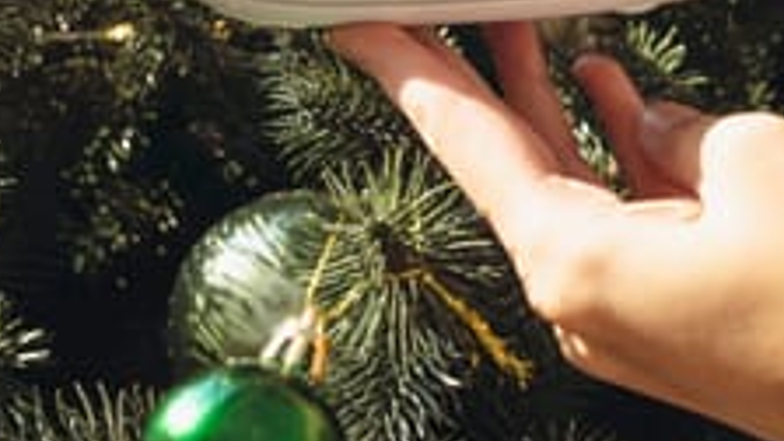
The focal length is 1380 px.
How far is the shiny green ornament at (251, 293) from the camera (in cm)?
36.1
